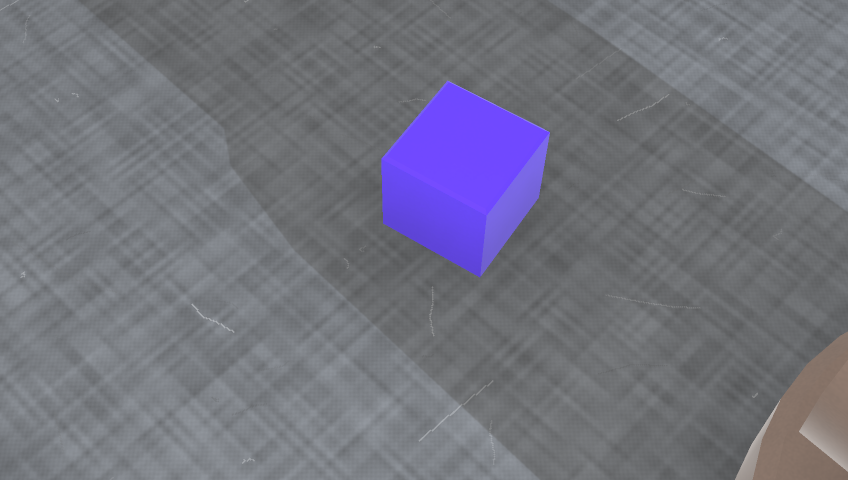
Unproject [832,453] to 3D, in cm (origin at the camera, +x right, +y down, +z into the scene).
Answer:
(7.0, 3.7, 19.7)

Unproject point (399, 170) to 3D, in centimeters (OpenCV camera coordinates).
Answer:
(-0.6, -1.8, 30.0)

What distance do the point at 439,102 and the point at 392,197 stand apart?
29 millimetres

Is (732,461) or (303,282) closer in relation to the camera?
(732,461)

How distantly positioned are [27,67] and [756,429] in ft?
0.788

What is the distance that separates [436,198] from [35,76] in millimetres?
141

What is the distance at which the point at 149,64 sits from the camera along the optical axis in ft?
1.176

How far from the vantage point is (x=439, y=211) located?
0.303m

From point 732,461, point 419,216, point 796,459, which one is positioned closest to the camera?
point 796,459

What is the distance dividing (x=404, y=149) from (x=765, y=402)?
0.115 meters

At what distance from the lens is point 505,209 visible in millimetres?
305

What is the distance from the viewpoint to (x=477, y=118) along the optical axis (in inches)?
12.10

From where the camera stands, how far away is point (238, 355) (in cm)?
30.4

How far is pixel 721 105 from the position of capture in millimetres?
353

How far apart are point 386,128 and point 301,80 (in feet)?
0.106

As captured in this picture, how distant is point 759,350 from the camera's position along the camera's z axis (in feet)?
1.008

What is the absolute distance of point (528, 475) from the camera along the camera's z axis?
287 millimetres

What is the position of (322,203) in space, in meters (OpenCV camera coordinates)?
(-0.029, -0.010, 0.331)

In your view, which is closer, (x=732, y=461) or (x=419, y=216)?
(x=732, y=461)

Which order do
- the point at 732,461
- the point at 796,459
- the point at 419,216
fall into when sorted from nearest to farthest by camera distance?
1. the point at 796,459
2. the point at 732,461
3. the point at 419,216

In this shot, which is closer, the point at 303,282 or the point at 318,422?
the point at 318,422

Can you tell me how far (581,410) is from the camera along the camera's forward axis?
29.7 cm

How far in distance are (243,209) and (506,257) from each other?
76mm
